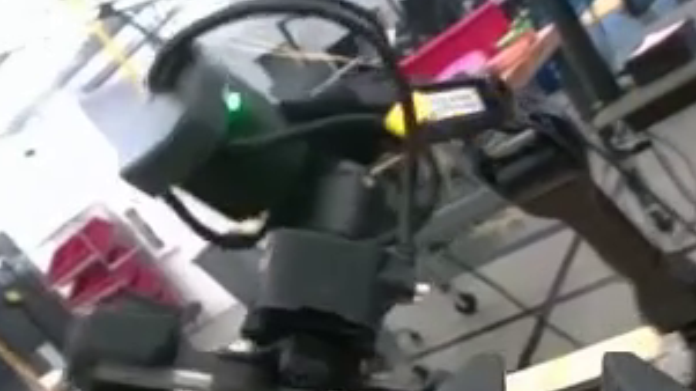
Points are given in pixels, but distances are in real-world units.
Operator: distance between the point at 3,343 and the point at 558,79?
Robot: approx. 7.5ft
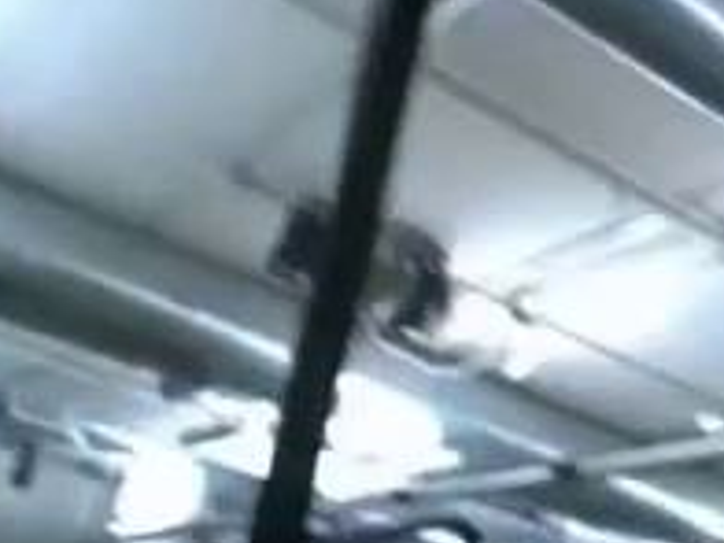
Operator: distance between the point at 116,60 and the point at 201,112?
Robot: approx. 0.9ft
